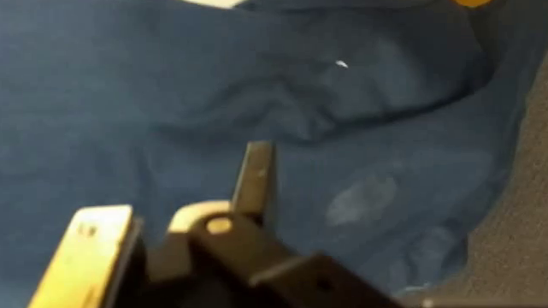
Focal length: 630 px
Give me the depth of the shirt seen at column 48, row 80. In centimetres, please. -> Estimated at 29.4 centimetres.
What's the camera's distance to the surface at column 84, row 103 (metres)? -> Roughly 0.298 metres.
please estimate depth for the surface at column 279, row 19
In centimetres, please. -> The surface at column 279, row 19 sits about 27.9 centimetres away.
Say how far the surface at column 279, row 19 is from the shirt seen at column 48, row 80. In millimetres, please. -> My estimate is 108 millimetres.
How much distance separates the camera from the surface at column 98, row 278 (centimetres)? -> Roughly 10.2 centimetres.
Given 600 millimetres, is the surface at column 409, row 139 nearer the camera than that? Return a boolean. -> True
